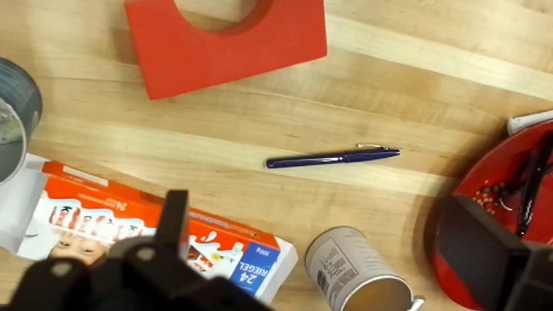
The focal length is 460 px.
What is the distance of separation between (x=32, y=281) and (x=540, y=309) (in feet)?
0.341

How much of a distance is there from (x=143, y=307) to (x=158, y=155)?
31.1 centimetres

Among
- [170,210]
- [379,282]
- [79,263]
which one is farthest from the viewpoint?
[379,282]

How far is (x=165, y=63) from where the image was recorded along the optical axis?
13.43 inches

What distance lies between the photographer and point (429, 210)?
21.63 inches

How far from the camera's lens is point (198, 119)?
1.334 feet

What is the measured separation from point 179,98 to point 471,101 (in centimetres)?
30.8

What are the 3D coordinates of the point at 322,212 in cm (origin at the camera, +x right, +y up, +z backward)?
(4.9, -6.2, -50.0)

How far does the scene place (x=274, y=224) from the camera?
0.482 metres

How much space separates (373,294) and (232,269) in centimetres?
14.0

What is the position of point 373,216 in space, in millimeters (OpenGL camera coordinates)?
(108, -68, -527)

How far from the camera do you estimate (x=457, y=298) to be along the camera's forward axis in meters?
0.592

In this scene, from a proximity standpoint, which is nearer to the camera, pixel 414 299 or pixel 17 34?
pixel 17 34

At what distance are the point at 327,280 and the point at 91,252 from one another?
234 mm

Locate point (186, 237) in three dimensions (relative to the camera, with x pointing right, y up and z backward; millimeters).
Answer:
(-26, -24, -133)

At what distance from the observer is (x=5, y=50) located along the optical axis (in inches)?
13.21

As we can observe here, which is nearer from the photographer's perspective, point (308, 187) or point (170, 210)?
point (170, 210)

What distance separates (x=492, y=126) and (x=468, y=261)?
423mm

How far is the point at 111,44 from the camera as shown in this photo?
358 millimetres

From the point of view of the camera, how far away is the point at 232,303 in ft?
0.291

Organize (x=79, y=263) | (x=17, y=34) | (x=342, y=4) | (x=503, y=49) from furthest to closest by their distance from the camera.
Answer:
(x=503, y=49)
(x=342, y=4)
(x=17, y=34)
(x=79, y=263)

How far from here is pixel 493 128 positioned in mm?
529

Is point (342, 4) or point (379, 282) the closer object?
point (342, 4)
